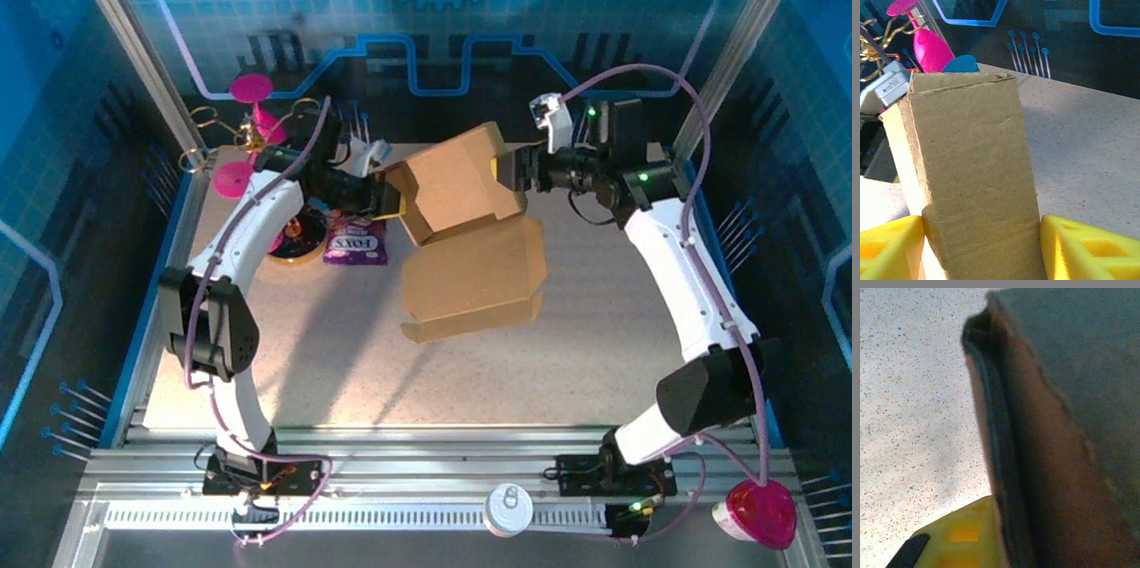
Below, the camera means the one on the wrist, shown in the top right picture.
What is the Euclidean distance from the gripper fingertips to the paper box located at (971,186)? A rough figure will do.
2 centimeters.
